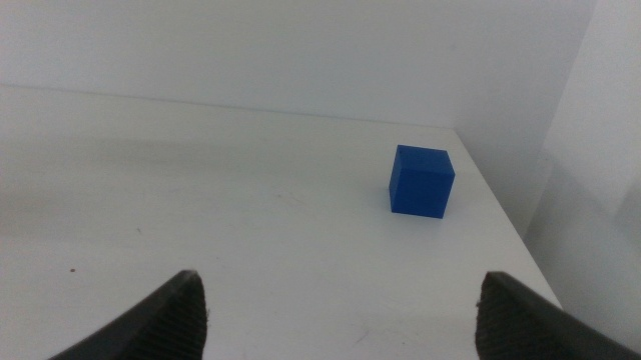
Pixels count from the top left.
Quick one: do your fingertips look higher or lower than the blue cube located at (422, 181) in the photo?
Lower.
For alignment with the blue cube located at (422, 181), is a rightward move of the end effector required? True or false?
True.
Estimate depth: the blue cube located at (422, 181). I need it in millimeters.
Approx. 432 mm.
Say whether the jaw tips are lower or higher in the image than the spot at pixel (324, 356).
Higher.
